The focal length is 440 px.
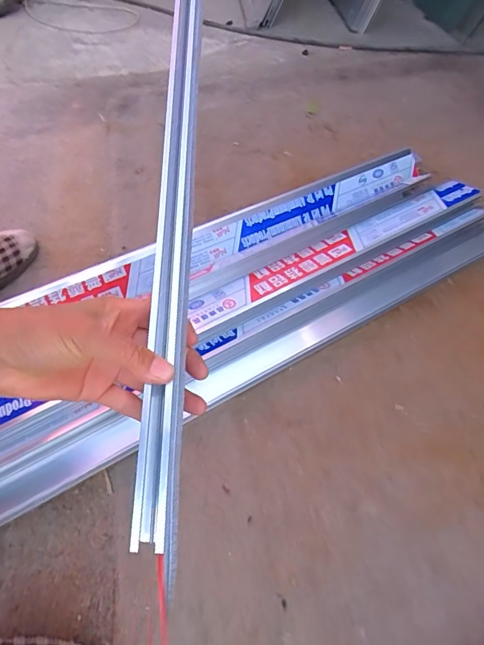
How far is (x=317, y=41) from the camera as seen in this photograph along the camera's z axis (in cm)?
109.3

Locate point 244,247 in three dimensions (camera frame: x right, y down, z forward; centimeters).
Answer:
(0.2, -11.6, 65.3)

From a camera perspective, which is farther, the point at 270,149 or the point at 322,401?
the point at 270,149

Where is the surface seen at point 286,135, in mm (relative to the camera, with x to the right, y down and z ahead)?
(89, -382, 861)

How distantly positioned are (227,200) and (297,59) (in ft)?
1.922

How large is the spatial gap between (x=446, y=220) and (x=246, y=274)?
0.311 meters

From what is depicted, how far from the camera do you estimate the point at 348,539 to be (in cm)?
47.4

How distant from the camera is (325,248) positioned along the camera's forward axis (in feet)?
2.027

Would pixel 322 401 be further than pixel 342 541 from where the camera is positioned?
Yes

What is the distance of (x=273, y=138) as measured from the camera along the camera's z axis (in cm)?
85.4

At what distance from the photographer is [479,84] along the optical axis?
92.5 cm

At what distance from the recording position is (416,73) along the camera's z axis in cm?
97.6

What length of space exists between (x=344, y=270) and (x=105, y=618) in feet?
1.560

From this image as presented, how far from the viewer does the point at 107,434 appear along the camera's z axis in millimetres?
489

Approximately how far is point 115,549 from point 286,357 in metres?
0.284

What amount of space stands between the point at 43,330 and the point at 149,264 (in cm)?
33.0

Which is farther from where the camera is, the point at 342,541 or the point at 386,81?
the point at 386,81

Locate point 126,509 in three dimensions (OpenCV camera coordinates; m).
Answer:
(-0.126, 0.199, 0.481)

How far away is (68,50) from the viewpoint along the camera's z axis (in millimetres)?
1074

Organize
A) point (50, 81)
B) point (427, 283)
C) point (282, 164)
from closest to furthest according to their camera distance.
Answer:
point (427, 283) → point (282, 164) → point (50, 81)

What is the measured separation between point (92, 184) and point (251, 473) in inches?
22.71

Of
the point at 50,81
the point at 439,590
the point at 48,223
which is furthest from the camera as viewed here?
the point at 50,81

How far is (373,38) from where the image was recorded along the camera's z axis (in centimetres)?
104.4
